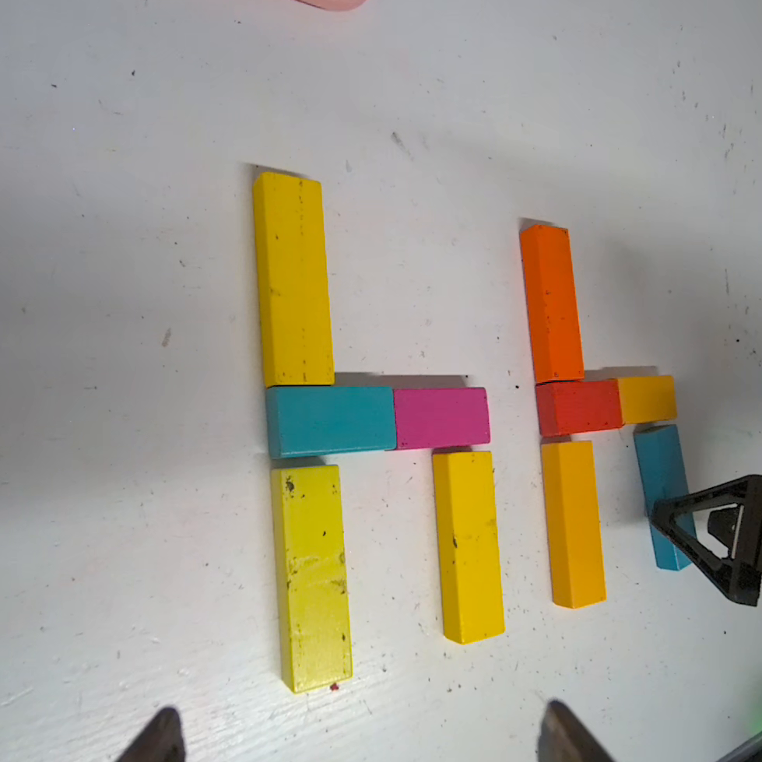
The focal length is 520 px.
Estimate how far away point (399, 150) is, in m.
0.283
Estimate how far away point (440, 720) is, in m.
0.266
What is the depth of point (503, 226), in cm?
31.5
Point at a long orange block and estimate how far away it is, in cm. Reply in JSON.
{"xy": [543, 240], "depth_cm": 31.4}
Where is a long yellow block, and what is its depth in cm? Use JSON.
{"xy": [461, 470], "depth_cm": 26.6}
